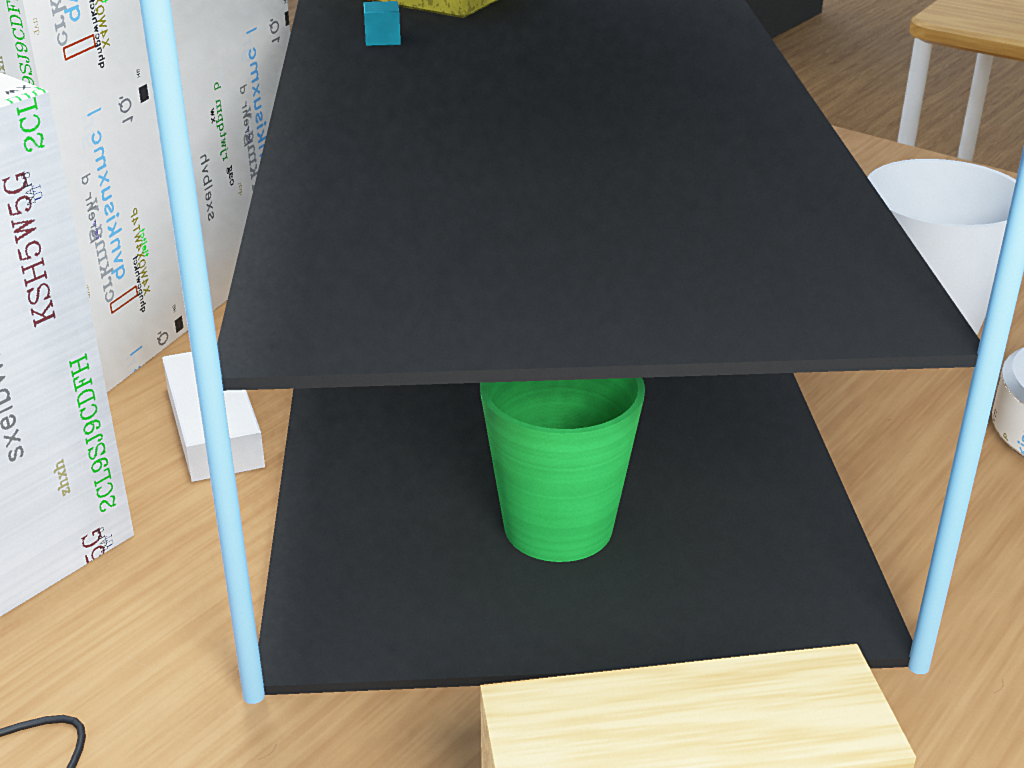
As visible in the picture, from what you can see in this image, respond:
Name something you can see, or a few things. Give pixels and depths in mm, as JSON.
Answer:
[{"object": "block", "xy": [382, 23], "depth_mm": 728}]

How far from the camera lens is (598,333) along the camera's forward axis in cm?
47.5

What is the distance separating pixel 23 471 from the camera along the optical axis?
1.806 ft

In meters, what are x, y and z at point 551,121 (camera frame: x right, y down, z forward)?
(0.019, -0.126, 0.643)

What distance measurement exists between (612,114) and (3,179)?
289 mm

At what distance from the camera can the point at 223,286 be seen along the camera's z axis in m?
0.791

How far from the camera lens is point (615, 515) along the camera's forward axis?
59.7 centimetres

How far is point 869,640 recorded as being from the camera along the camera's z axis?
1.806 feet

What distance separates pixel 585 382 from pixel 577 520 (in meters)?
0.065

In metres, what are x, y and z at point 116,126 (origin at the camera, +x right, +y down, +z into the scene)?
(-0.198, -0.129, 0.671)

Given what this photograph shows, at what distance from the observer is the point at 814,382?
0.725 meters

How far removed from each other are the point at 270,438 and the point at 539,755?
0.307m

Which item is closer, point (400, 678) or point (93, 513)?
point (400, 678)

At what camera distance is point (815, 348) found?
467 mm

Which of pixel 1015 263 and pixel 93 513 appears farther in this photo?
pixel 93 513

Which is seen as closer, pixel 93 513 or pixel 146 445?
pixel 93 513

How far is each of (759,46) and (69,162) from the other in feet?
1.212

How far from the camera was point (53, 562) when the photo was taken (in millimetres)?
580
